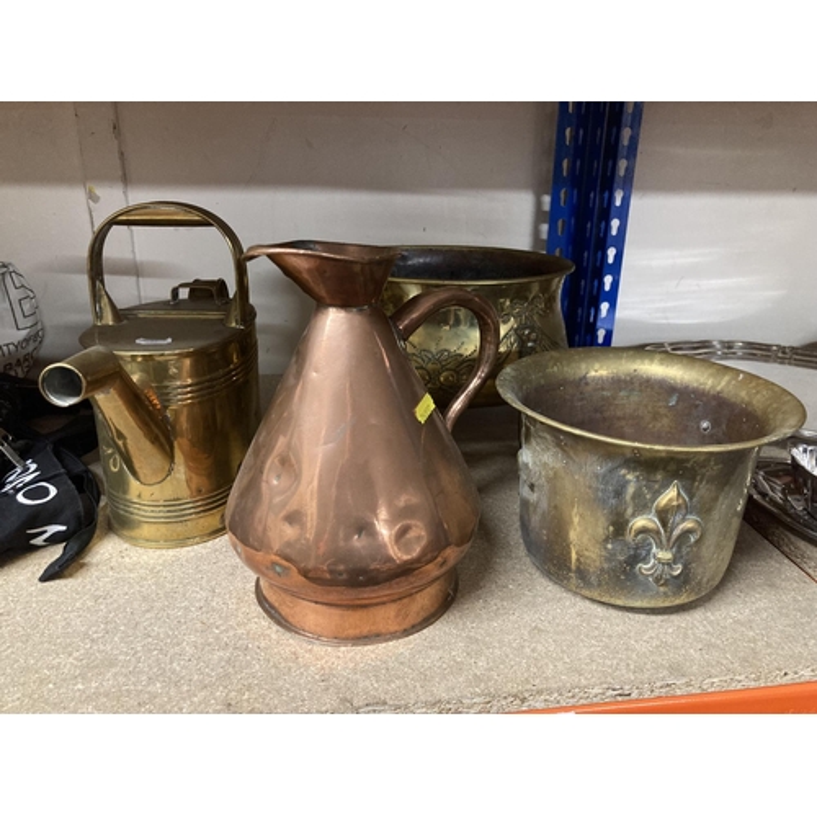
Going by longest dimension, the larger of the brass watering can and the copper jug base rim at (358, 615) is the brass watering can.
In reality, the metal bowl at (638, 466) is 9.0 inches wide.
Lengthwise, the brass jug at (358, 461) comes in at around 11.5 inches.
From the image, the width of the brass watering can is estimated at 7.2 inches.
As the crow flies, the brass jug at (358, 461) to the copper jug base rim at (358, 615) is 5.0 inches.
